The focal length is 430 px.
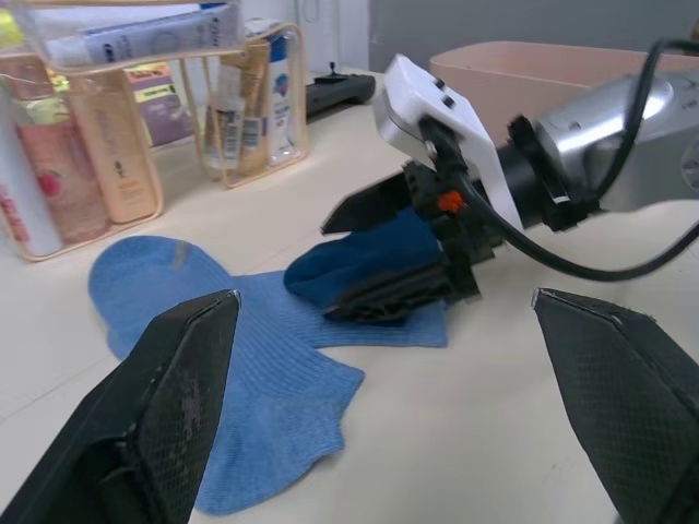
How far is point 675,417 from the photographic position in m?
0.06

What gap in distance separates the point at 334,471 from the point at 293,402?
0.04 m

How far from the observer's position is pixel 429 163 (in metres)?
0.20

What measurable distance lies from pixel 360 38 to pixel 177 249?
0.75 metres

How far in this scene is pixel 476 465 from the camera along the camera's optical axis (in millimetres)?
188

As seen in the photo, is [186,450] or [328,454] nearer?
[186,450]

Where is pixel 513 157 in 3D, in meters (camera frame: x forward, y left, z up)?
(0.214, -0.082, 0.052)

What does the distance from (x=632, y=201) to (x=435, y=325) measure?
11.9cm

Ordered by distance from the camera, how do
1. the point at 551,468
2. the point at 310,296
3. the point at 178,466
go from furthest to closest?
1. the point at 310,296
2. the point at 551,468
3. the point at 178,466

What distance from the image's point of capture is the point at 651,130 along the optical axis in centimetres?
18.6

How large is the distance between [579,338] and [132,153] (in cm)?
36.2

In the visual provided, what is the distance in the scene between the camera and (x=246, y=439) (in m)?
0.20

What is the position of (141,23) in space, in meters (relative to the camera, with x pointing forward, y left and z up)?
(0.288, 0.139, 0.161)

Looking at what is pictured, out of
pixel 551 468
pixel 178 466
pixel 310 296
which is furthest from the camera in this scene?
pixel 310 296

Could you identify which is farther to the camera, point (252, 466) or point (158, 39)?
point (158, 39)

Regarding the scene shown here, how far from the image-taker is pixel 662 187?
199 mm

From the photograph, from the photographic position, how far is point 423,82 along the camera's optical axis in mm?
185

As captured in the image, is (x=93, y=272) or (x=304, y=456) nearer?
(x=304, y=456)

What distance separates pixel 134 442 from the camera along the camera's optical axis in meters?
0.06

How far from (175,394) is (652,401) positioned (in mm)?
70

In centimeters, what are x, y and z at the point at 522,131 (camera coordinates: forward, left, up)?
(21.4, -8.6, 6.5)

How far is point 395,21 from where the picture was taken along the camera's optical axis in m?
0.85

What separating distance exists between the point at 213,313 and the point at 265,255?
252 millimetres
